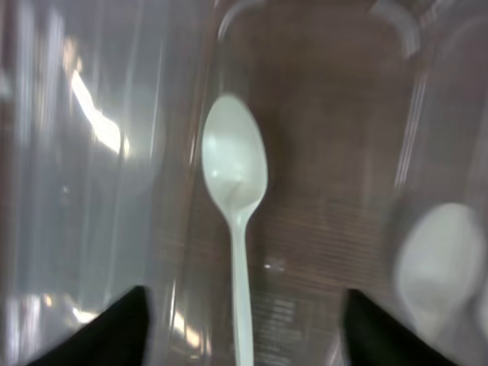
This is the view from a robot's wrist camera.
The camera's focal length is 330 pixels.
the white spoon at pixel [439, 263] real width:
0.058 meters.
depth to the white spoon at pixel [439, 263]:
0.169 meters.
